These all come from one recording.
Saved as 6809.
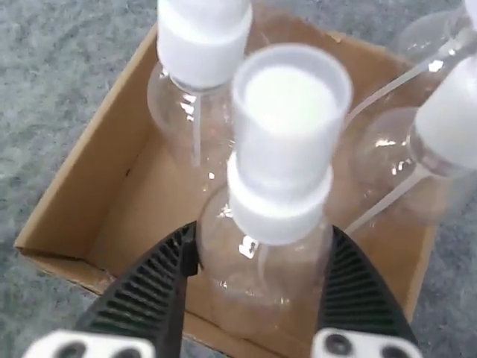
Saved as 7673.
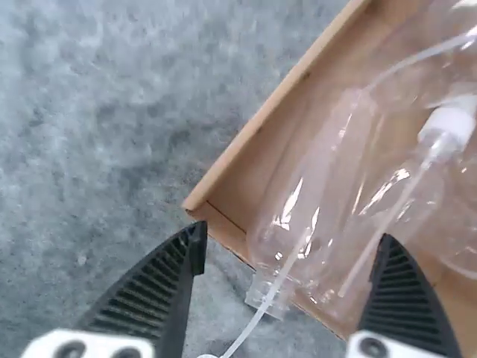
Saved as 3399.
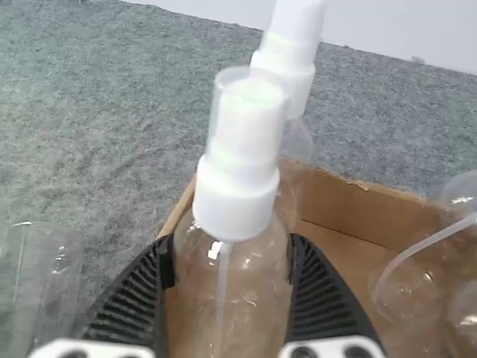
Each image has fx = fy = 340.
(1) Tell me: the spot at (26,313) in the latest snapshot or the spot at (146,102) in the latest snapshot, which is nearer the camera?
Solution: the spot at (26,313) in the latest snapshot
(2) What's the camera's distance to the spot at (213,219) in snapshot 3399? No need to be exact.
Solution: 103 mm
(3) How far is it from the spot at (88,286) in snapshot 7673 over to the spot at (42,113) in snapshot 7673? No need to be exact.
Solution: 106 mm
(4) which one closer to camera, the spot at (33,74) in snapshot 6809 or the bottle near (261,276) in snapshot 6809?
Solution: the bottle near (261,276) in snapshot 6809
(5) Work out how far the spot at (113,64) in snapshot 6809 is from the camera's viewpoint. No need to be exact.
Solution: 224 mm
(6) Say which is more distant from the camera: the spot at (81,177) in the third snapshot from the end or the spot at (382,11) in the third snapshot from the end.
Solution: the spot at (382,11) in the third snapshot from the end
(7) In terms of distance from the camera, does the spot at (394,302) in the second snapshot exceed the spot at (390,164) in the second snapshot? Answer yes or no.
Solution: no
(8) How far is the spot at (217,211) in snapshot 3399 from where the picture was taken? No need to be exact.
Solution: 100 mm
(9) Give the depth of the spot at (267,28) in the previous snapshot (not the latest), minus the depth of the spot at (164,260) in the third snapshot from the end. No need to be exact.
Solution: 90 mm
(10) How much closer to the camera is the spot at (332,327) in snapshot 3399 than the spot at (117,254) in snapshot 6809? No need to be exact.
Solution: 107 mm
